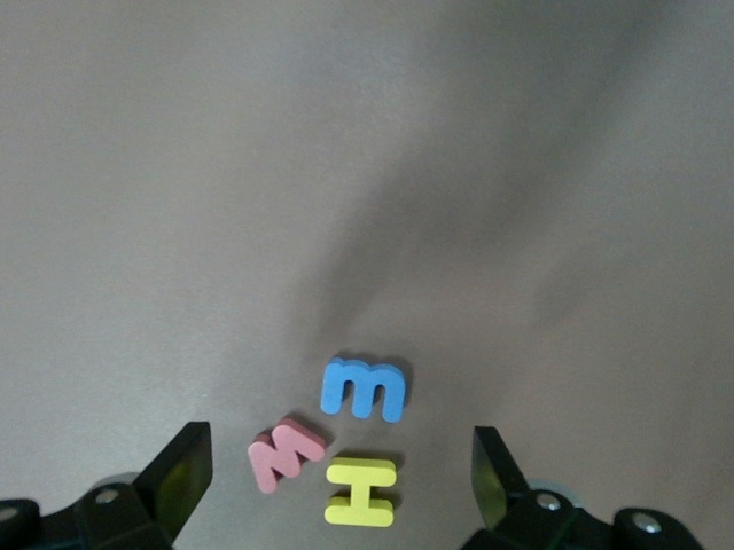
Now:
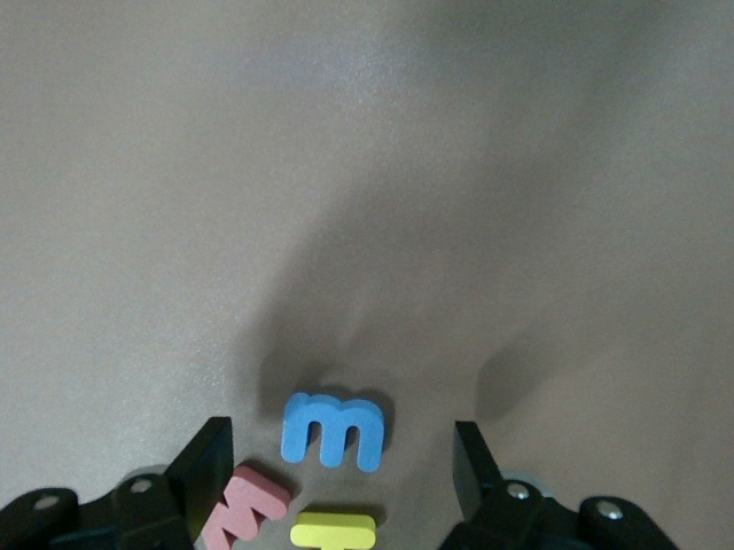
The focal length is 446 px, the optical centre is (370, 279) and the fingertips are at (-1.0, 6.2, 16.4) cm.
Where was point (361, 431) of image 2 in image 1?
[386, 389]
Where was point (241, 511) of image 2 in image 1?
[287, 453]
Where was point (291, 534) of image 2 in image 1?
[327, 473]
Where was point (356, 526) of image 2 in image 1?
[380, 467]
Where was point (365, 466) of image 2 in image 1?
[389, 419]
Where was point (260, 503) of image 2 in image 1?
[303, 447]
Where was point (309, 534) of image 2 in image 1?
[341, 473]
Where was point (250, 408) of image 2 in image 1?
[293, 371]
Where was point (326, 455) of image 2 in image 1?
[357, 408]
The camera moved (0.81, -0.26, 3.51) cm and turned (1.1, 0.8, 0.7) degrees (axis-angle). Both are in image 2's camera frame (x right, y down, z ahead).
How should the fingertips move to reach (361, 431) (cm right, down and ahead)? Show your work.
Same point in image 1: (386, 389)
Lens distortion: small
Corrected for the turn = (386, 389) rotated by (-1.1, -0.8, -0.7) degrees = (381, 398)
Disparity in y = 398 - 431 = -33 px
Pixels from centre = 398 - 279 = 119 px
Depth = (focal length * move down - pixels from centre * move ahead) / disparity = (446 * (-0.26) - 119 * 3.51) / (-33) = (-115.96 - 417.69) / (-33) = -533.65 / (-33) = 16.2 cm
Right of the camera = (x - centre x) * depth / focal length = (361 - 370) * 16.2 / 446 = -0.3 cm
Down from the camera = (y - centre y) * depth / focal length = (431 - 279) * 16.2 / 446 = 5.5 cm
From the fingertips = (right, down, depth) - fingertips = (-0.3, 5.5, 16.2) - (-1.0, 6.2, 16.4) = (0.7, -0.7, -0.2) cm
If I closed now, would that point be between the fingertips? yes
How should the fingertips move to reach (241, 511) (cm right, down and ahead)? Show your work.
Same point in image 1: (287, 453)
Lens distortion: small
Corrected for the turn = (287, 453) rotated by (-1.1, -0.8, -0.7) degrees = (282, 464)
Disparity in y = 464 - 511 = -47 px
Pixels from centre = 464 - 279 = 185 px
Depth = (focal length * move down - pixels from centre * move ahead) / disparity = (446 * (-0.26) - 185 * 3.51) / (-47) = (-115.96 - 649.35) / (-47) = -765.31 / (-47) = 16.3 cm
Right of the camera = (x - centre x) * depth / focal length = (241 - 370) * 16.3 / 446 = -4.7 cm
Down from the camera = (y - centre y) * depth / focal length = (511 - 279) * 16.3 / 446 = 8.5 cm
From the fingertips = (right, down, depth) - fingertips = (-4.7, 8.5, 16.3) - (-1.0, 6.2, 16.4) = (-3.7, 2.3, -0.1) cm
If I closed now, would that point be between the fingertips? no
